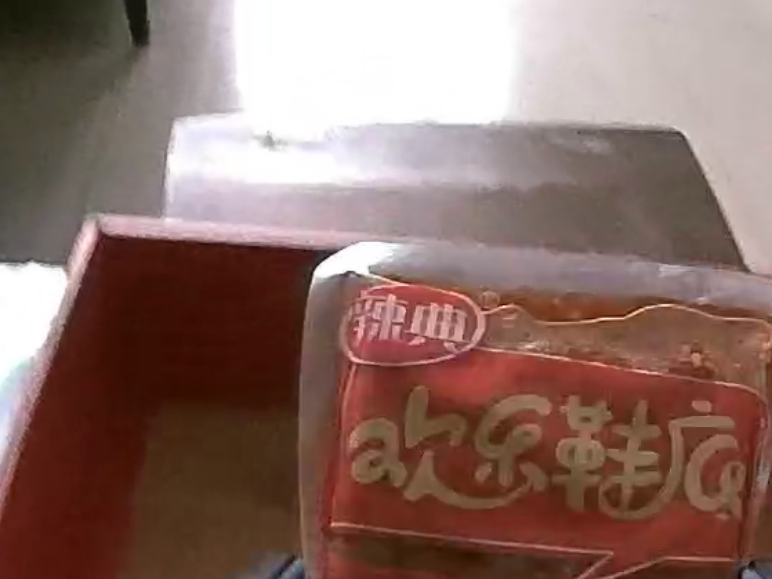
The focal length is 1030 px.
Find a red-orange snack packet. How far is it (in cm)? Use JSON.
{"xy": [532, 441], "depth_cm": 14.1}
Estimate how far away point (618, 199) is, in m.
0.504
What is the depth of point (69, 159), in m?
0.825
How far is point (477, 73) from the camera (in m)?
1.031
